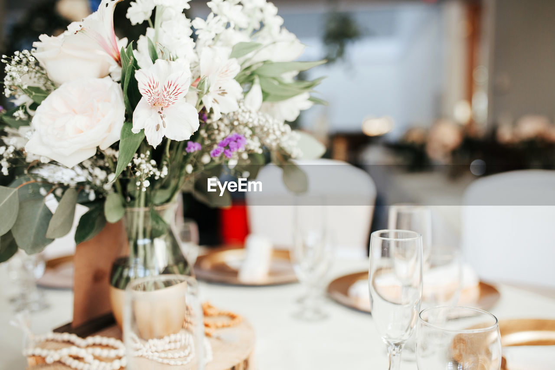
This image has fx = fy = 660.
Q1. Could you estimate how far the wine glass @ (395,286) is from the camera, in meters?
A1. 0.785 meters, roughly.

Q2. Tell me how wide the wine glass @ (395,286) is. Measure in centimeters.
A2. It measures about 6.3 centimeters.

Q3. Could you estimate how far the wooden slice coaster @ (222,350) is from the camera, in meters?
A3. 0.879 meters from the camera.

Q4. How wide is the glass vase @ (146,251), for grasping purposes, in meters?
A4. Somewhere near 0.100 meters.

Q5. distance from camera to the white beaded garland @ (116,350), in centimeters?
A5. About 87.1 centimeters.

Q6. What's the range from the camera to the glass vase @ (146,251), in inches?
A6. That's 35.2 inches.

